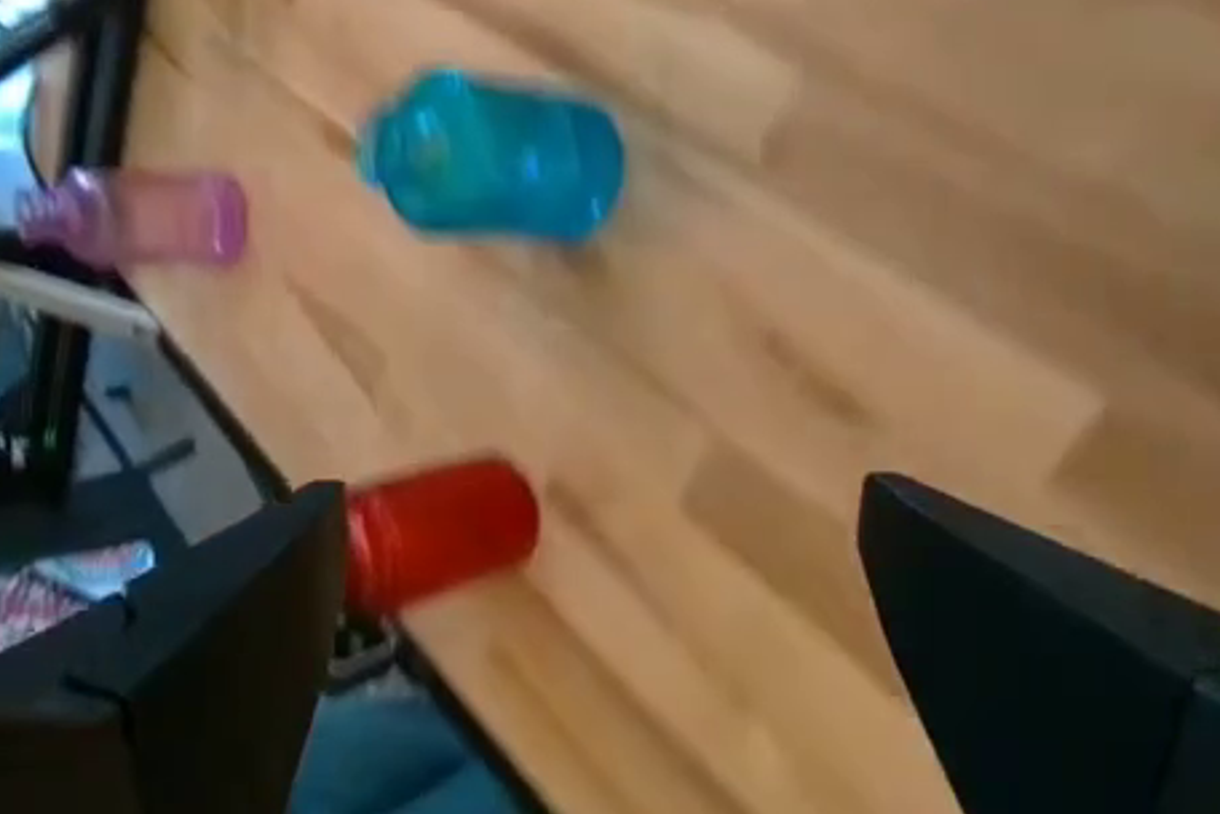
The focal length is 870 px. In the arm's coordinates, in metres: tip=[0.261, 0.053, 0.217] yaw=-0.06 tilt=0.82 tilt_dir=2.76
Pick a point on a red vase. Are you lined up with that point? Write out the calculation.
Red vase: at (448, 520)
Spot straight below the gripper: (1077, 357)
Offset right in the image: about -0.224 m
Offset up in the image: about -0.087 m
Image right, in the arm's axes = (cos(yaw), sin(yaw)) = (cos(-0.06), sin(-0.06)) = (0.998, -0.060)
Image up, in the arm's axes = (-sin(yaw), cos(yaw)) = (0.060, 0.998)
Move = offset right * image right + offset up * image up = -0.224 * (0.998, -0.060) + (-0.087) * (0.060, 0.998) = (-0.229, -0.073) m
Goal = tip + move = (0.261, 0.053) + (-0.229, -0.073) = (0.032, -0.020) m
Distance to move = sqrt((-0.229)^2 + (-0.073)^2) = 0.240 m
Lined up (within 0.02 m)? 0.240 >= 0.02, so no
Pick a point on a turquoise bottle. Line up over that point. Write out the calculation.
Turquoise bottle: at (490, 153)
Spot straight below the gripper: (1077, 357)
Offset right in the image: about -0.170 m
Offset up in the image: about 0.068 m
Image right, in the arm's axes = (cos(yaw), sin(yaw)) = (cos(-0.06), sin(-0.06)) = (0.998, -0.060)
Image up, in the arm's axes = (-sin(yaw), cos(yaw)) = (0.060, 0.998)
Move = offset right * image right + offset up * image up = -0.170 * (0.998, -0.060) + 0.068 * (0.060, 0.998) = (-0.166, 0.078) m
Goal = tip + move = (0.261, 0.053) + (-0.166, 0.078) = (0.095, 0.131) m
Distance to move = sqrt((-0.166)^2 + 0.078^2) = 0.183 m
Lined up before the move (within 0.02 m)? 0.183 >= 0.02, so no
